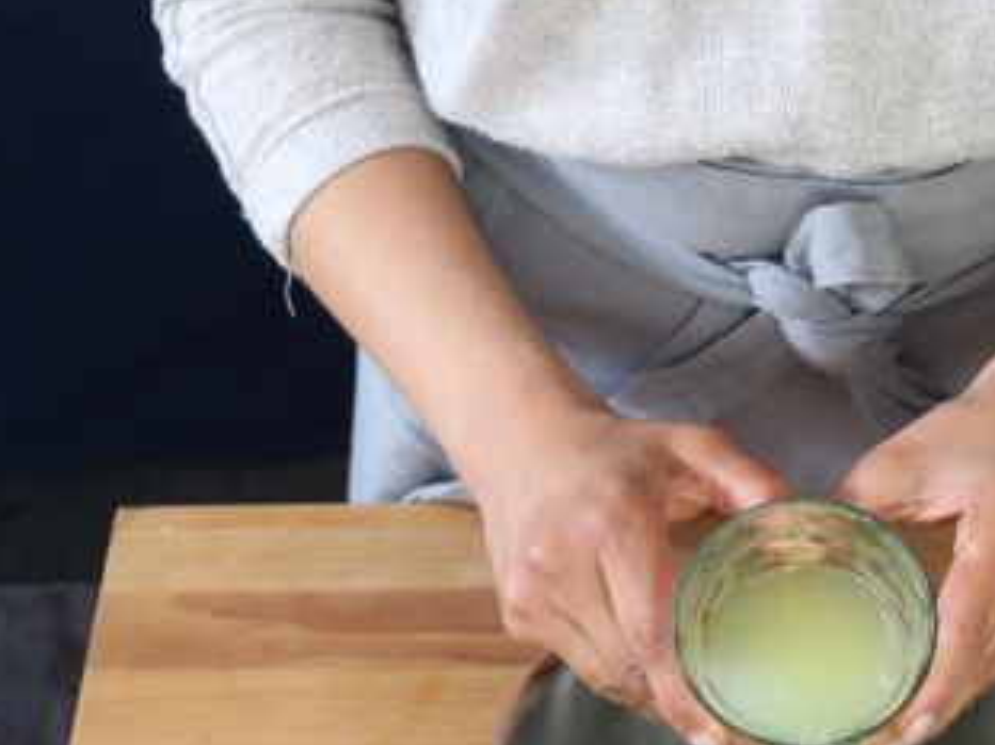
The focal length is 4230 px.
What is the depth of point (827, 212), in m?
1.43
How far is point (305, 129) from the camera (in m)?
1.41
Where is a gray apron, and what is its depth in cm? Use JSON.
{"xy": [868, 302], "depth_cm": 145.5}
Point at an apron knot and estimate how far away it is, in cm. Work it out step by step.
Position in the image: (836, 289)
Edge pixels: (823, 206), (852, 378)
Size in the image = √((852 − 823)² + (378 − 206)²) = 174 px
Physical size ≈ 6.0 cm
Distance from the camera = focal length × physical size ÷ size in the image = 4230 × 6.0 ÷ 174 = 145.9 cm
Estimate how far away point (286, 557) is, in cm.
143.3
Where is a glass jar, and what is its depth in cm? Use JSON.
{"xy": [804, 628], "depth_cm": 123.4}
